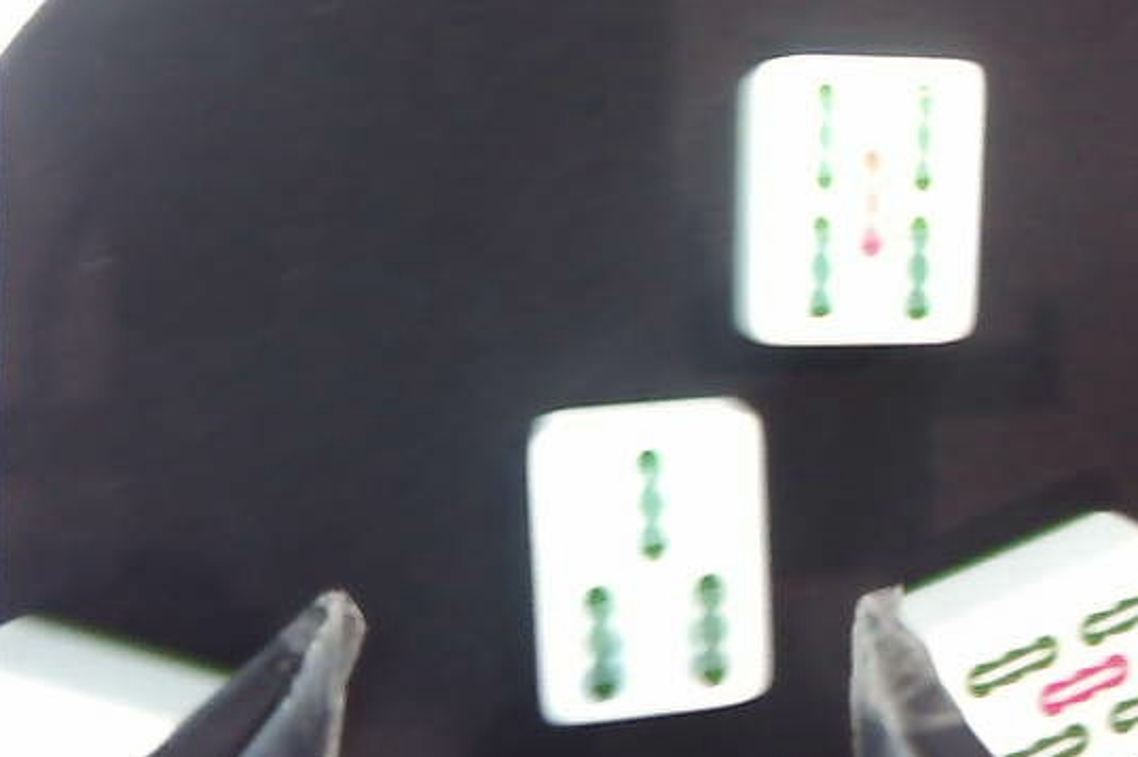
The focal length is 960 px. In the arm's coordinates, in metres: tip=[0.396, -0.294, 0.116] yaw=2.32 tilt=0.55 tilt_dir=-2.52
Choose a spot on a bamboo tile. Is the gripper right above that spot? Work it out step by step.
Bamboo tile: pixel (652, 557)
Going straight down, the gripper lands at: (601, 531)
Error right in the picture ≈ 0.008 m
Error up in the picture ≈ -0.005 m
Picture right, in the arm's axes = (cos(yaw), sin(yaw)) = (cos(2.32), sin(2.32)) = (-0.681, 0.732)
Picture up, in the arm's axes = (-sin(yaw), cos(yaw)) = (-0.732, -0.681)
Move = error right × picture right + error up × picture up = 0.008 × (-0.681, 0.732) + (-0.005) × (-0.732, -0.681) = (-0.002, 0.009) m
New position = tip + move = (0.396, -0.294) + (-0.002, 0.009) = (0.394, -0.285) m
Length of the move = √((-0.002)² + 0.009²) = 0.009 m
Lined up (within 0.02 m)? 0.009 < 0.02, so yes
